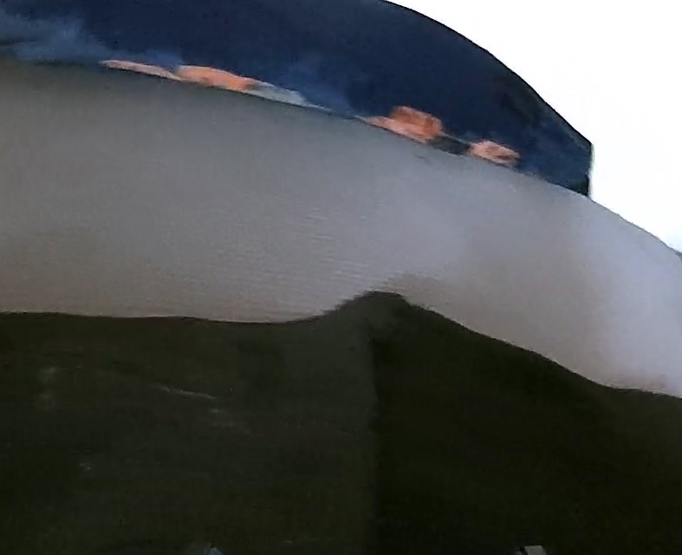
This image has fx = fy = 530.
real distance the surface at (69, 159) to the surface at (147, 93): 5.0 inches.
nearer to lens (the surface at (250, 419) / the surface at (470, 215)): The surface at (250, 419).
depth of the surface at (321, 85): 18.1 inches.
